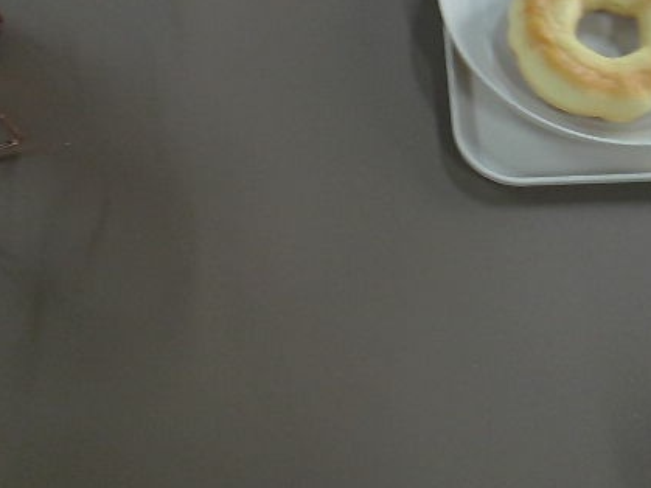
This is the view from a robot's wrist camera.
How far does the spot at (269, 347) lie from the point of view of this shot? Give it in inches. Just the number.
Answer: 15.6
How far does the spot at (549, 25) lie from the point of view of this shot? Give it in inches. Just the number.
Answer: 16.4
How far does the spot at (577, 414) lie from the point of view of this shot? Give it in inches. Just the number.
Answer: 15.1
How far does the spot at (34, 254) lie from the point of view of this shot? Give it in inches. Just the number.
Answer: 16.3
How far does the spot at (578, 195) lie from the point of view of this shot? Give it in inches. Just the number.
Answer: 16.5
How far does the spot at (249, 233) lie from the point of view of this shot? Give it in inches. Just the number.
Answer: 16.4
